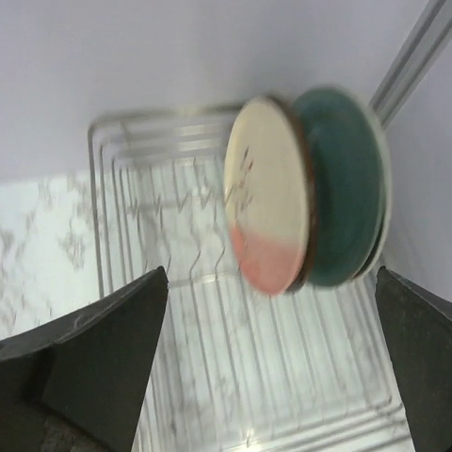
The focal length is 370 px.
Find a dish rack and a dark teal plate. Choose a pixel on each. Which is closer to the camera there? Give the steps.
Dish rack: at (256, 372), depth ≈ 45.3 cm
Dark teal plate: at (338, 131), depth ≈ 38.1 cm
Comparison: 38.1 < 45.3
Closer to the camera: dark teal plate
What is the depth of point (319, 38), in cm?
38.7
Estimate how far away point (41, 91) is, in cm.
36.5
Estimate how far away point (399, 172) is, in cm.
51.9
